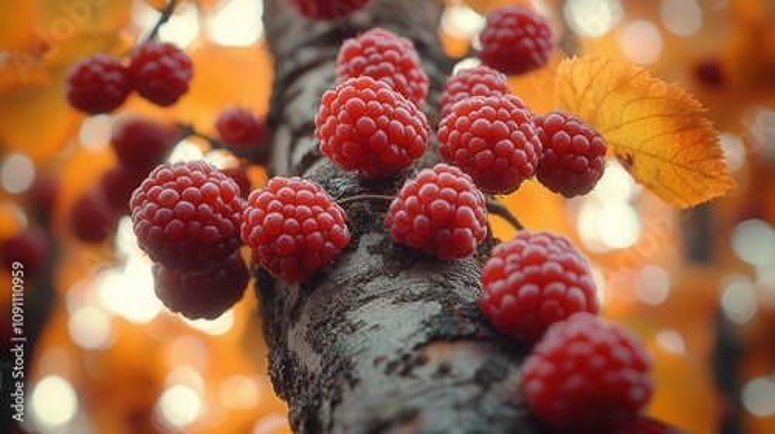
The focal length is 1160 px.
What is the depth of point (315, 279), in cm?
21.5
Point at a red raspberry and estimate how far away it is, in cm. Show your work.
Location: (535, 284)
Edges: (479, 304), (588, 265)
Size in the image = sqrt((588 - 479)^2 + (304 - 265)^2) = 116 px
Real size ≈ 1.9 cm
Depth = focal length * real size / size in the image = 1160 * 1.9 / 116 = 19.0 cm
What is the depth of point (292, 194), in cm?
21.3
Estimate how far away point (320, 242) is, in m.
0.209
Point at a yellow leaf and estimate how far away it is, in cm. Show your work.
Location: (647, 127)
Edges: (566, 59), (724, 191)
Size in the image = sqrt((724 - 566)^2 + (191 - 59)^2) = 206 px
Real size ≈ 4.3 cm
Depth = focal length * real size / size in the image = 1160 * 4.3 / 206 = 24.2 cm
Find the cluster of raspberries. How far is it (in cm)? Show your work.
Location: (191, 236)
Edges: (175, 163), (211, 318)
Size in the image = sqrt((211 - 175)^2 + (318 - 163)^2) = 159 px
Real size ≈ 3.1 cm
Depth = focal length * real size / size in the image = 1160 * 3.1 / 159 = 22.6 cm
